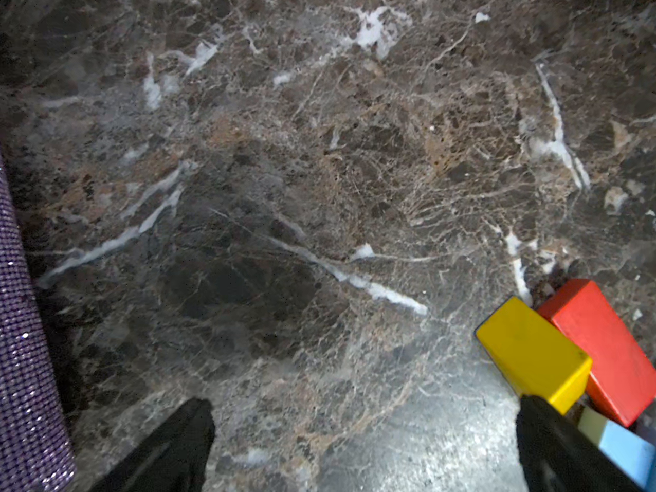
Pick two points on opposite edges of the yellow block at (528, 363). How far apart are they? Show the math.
Real span ~ 3.2 cm
Edges: (511, 384), (557, 329)
Span in the image = sqrt((557 - 511)**2 + (384 - 329)**2) = 72 px
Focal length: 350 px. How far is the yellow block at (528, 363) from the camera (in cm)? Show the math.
Distance from the camera = focal length * real span / span in the image = 350 * 3.2 / 72 = 15.6 cm
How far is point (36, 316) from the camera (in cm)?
13.9
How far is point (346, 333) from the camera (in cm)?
16.6
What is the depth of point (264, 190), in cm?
17.0
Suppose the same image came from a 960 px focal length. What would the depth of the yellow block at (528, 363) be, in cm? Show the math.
Distance from the camera = focal length * real span / span in the image = 960 * 3.2 / 72 = 42.7 cm
